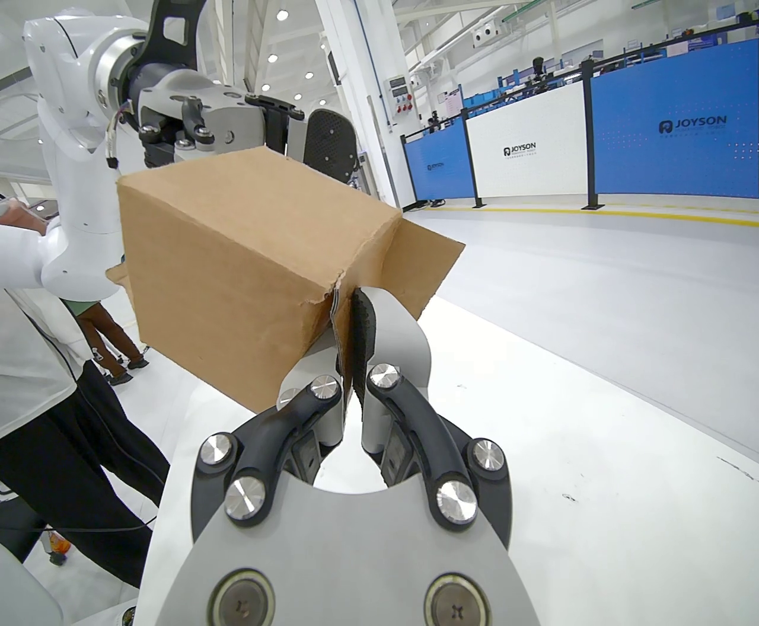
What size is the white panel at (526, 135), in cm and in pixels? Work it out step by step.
Physical size ≈ 93.8 cm
Edges: (524, 99), (531, 195)
Apparent size = √((531 − 524)² + (195 − 99)²) = 96 px
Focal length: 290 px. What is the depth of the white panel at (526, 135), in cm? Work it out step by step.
Depth = focal length × physical size / apparent size = 290 × 93.8 / 96 = 283.4 cm
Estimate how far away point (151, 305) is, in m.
0.118
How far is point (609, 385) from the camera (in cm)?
32.0
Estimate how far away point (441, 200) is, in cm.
436.5
